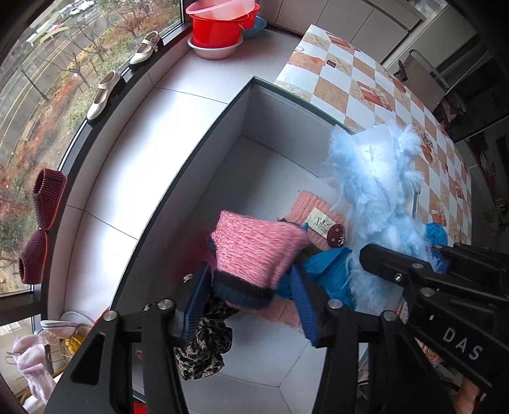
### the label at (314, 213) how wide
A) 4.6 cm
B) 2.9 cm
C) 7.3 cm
B)

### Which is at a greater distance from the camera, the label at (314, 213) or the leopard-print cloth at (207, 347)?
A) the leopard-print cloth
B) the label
B)

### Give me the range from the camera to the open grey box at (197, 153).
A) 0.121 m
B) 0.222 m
A)

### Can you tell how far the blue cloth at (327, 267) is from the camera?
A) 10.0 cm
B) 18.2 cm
B)

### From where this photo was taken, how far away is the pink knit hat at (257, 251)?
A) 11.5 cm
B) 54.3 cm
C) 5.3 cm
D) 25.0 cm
A)

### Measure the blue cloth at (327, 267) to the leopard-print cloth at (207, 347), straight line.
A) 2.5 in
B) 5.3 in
B)

